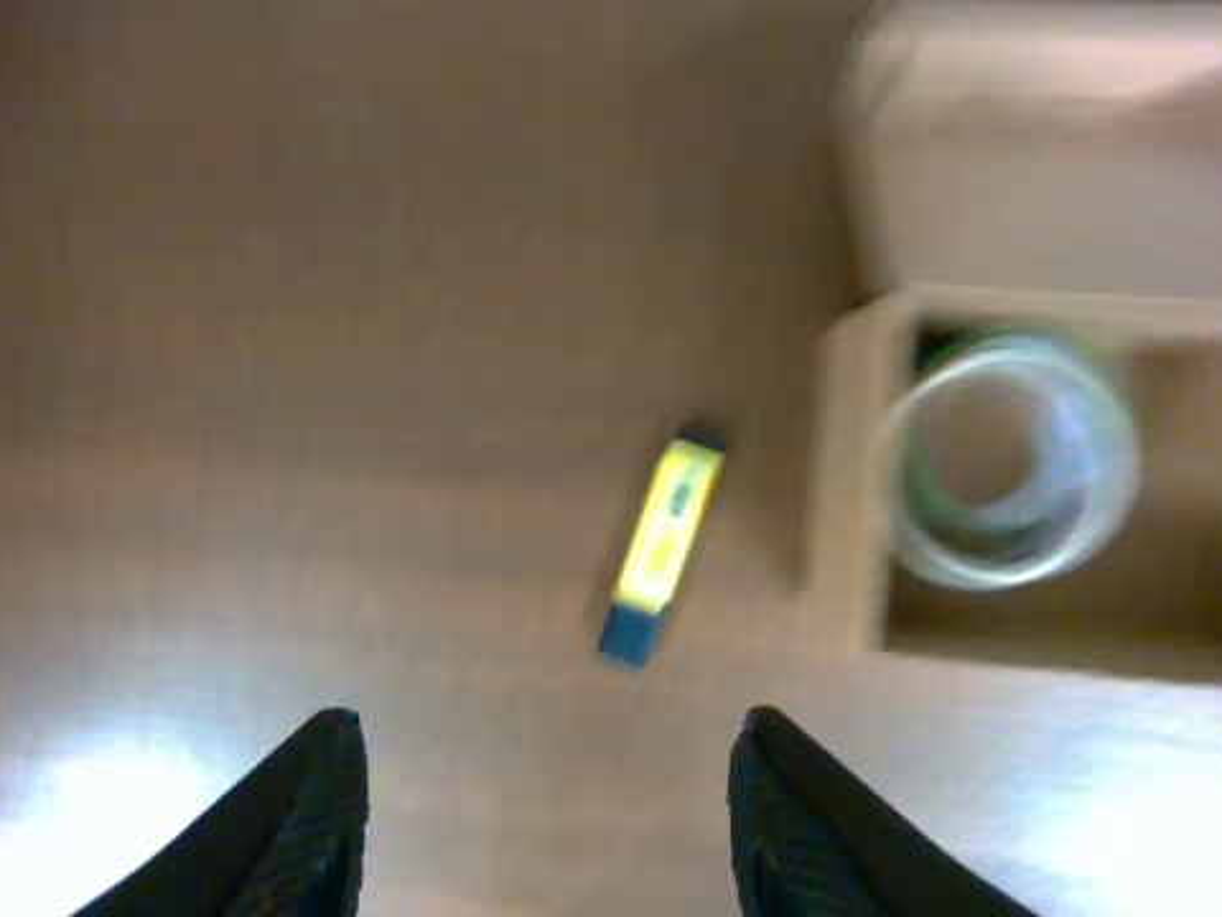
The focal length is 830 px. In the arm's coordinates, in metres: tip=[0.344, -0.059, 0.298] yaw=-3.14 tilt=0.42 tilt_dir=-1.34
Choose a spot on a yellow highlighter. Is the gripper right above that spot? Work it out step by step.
Yellow highlighter: pixel (696, 454)
Where the gripper would land: (627, 501)
Offset right in the picture ~ 0.031 m
Offset up in the picture ~ 0.024 m
Picture right, in the arm's axes = (cos(yaw), sin(yaw)) = (cos(-3.14), sin(-3.14)) = (-1.000, -0.002)
Picture up, in the arm's axes = (-sin(yaw), cos(yaw)) = (0.002, -1.000)
Move = offset right * picture right + offset up * picture up = 0.031 * (-1.000, -0.002) + 0.024 * (0.002, -1.000) = (-0.031, -0.024) m
Goal = tip + move = (0.344, -0.059) + (-0.031, -0.024) = (0.313, -0.083) m
Distance to move = sqrt((-0.031)**2 + (-0.024)**2) = 0.039 m
Lined up (within 0.02 m)? 0.039 >= 0.02, so no
